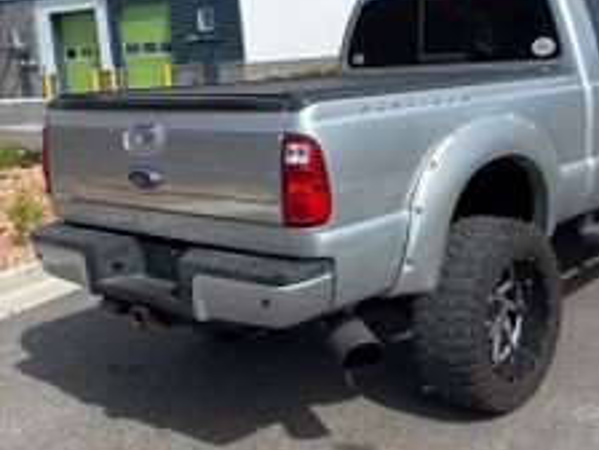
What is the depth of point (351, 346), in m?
3.22
